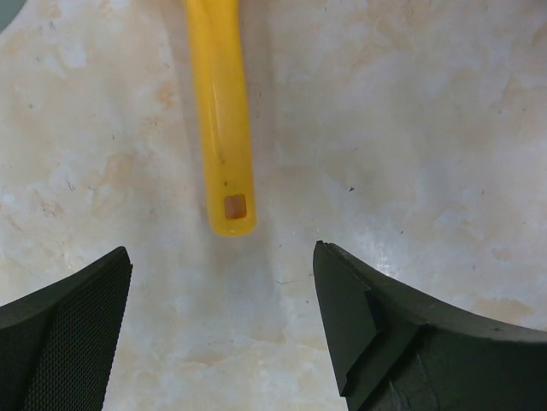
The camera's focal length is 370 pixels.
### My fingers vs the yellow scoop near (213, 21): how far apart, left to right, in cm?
left: 0.6

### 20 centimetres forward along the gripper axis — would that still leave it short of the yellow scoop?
Nope

